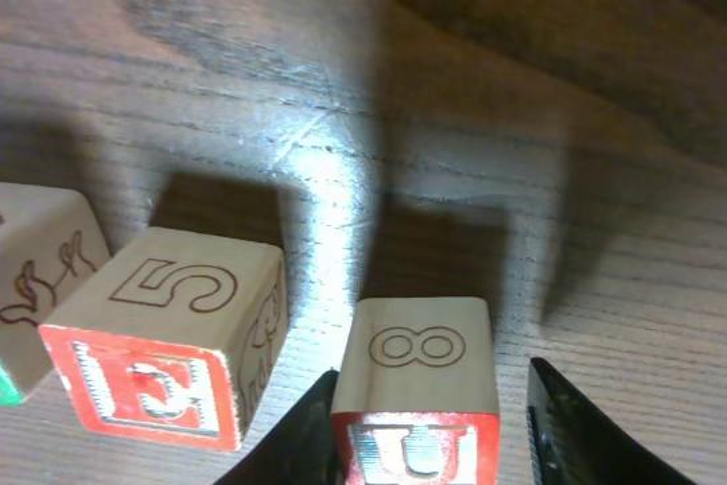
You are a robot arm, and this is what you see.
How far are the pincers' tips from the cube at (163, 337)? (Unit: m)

0.052 m

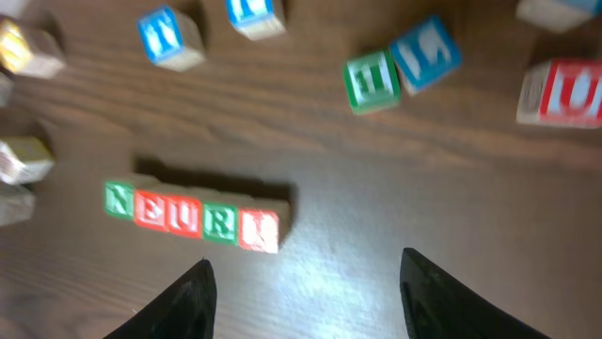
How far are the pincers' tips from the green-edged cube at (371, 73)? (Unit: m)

0.136 m

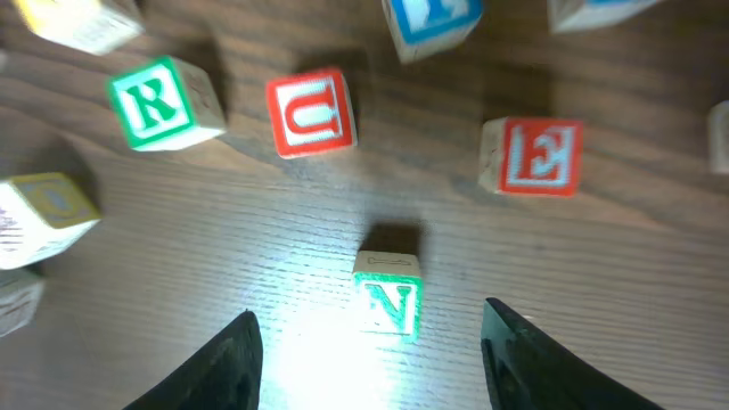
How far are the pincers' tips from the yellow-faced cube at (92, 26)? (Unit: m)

0.165 m

